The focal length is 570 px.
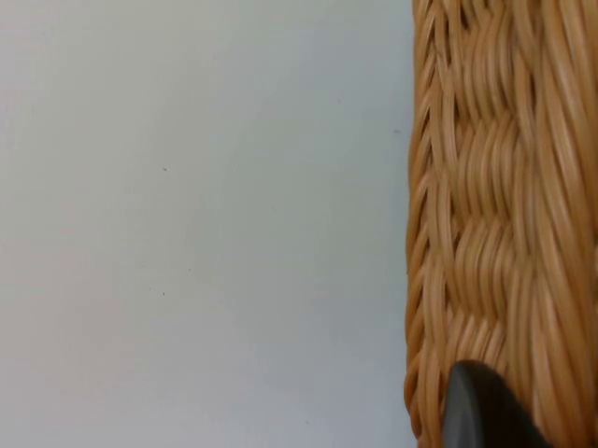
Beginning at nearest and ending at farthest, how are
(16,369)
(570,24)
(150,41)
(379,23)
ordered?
(570,24), (16,369), (150,41), (379,23)

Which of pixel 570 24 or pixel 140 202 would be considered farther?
pixel 140 202

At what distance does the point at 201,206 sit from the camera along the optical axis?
29.8 centimetres

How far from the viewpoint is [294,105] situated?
0.34 meters

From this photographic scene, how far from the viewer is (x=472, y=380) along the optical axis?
0.346 ft

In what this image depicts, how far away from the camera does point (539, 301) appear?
0.360 ft

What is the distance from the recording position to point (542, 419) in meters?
0.11

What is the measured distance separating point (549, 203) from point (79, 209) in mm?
217

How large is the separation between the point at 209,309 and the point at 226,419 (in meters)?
0.06

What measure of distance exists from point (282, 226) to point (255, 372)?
0.08m

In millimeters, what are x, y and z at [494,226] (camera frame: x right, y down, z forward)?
(43, -2, 129)

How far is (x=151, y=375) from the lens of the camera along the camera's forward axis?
0.894ft

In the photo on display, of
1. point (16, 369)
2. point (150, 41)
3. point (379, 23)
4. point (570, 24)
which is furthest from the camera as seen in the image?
point (379, 23)

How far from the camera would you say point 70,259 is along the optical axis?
0.26 metres

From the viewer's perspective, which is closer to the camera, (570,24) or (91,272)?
(570,24)

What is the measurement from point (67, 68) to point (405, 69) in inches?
8.52

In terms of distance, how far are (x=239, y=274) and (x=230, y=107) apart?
92mm

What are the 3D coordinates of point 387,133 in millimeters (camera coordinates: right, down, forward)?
(55, -66, 372)

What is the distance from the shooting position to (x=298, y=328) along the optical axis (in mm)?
317

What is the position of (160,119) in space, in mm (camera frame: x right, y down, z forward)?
(-72, -58, 293)

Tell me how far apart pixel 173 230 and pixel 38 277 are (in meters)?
0.07

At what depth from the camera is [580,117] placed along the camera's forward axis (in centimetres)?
10.9

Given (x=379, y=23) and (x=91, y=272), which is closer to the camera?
(x=91, y=272)
